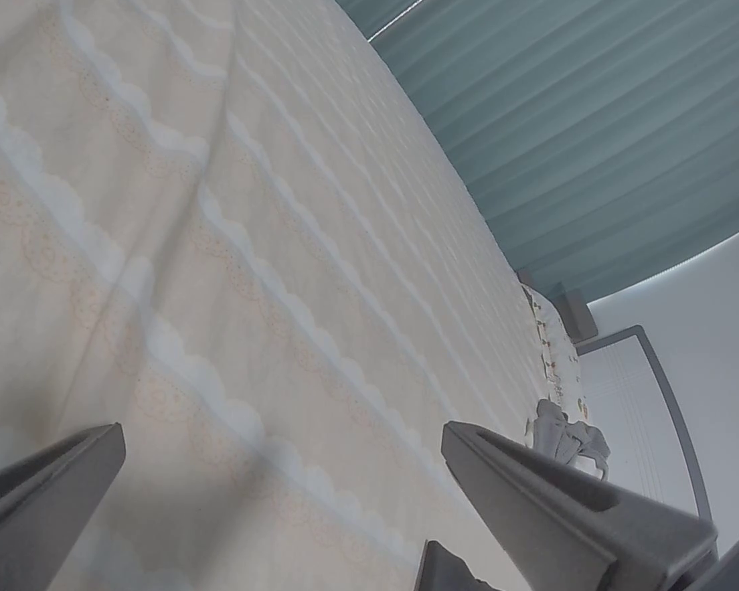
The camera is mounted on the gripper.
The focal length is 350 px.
At what distance from the camera does the spot at pixel <223, 474> appear (inches)?
=> The photo places the spot at pixel <223, 474> at a depth of 5.0 inches.
From this vantage point, how far off is the spot at pixel <571, 50> (inches)?
=> From the look of it, the spot at pixel <571, 50> is 45.9 inches from the camera.
What's the camera depth reading for the spot at pixel <227, 520> (inches)?
=> The spot at pixel <227, 520> appears at a camera distance of 4.8 inches.
Need to know the nearer one: the spot at pixel <461, 291> or the spot at pixel <473, 31>.
=> Between the spot at pixel <461, 291> and the spot at pixel <473, 31>, the lens is nearest to the spot at pixel <461, 291>.
what's the gap in depth from the spot at pixel <159, 311> to the spot at pixel <487, 366>
(in inches)
=> In this image, the spot at pixel <487, 366> is behind the spot at pixel <159, 311> by roughly 16.5 inches.
